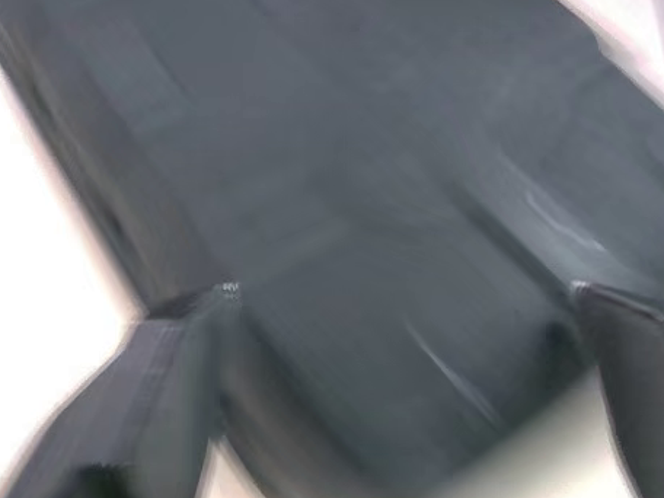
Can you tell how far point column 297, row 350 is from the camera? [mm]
102 millimeters
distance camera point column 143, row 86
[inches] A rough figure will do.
5 inches
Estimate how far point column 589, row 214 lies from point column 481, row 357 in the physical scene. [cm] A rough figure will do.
4 centimeters
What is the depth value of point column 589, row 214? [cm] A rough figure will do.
12 centimeters
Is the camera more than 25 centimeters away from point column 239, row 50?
no
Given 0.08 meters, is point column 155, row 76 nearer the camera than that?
no
